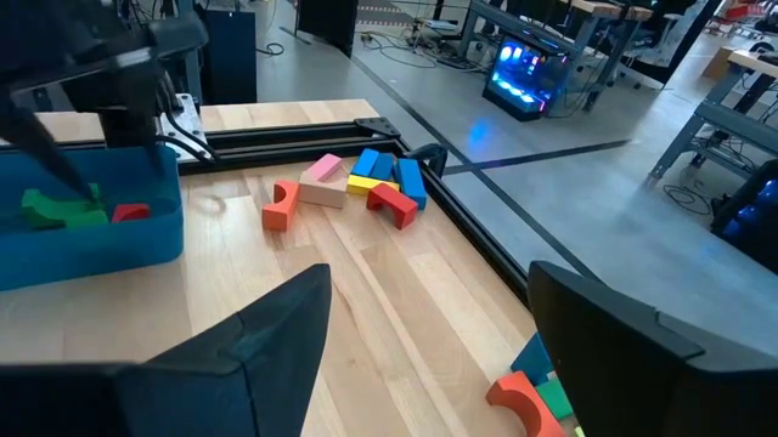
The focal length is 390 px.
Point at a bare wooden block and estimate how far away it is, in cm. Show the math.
Location: (322, 193)
Endpoints: (300, 188), (345, 188)
Size in pixels = 345 - 300 = 45 px
Real size ≈ 5.7 cm
Distance from the camera = focal length × real size / size in pixels = 390 × 5.7 / 45 = 49.4 cm
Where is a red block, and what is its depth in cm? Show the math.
Location: (382, 196)
Endpoints: (370, 191), (413, 219)
Size in pixels = √((413 - 370)² + (219 - 191)²) = 51 px
Real size ≈ 6.8 cm
Distance from the camera = focal length × real size / size in pixels = 390 × 6.8 / 51 = 52.0 cm
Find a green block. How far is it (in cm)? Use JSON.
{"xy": [550, 389], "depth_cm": 34.1}
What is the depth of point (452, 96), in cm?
308.6
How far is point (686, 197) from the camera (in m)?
2.56
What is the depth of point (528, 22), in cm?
306.4
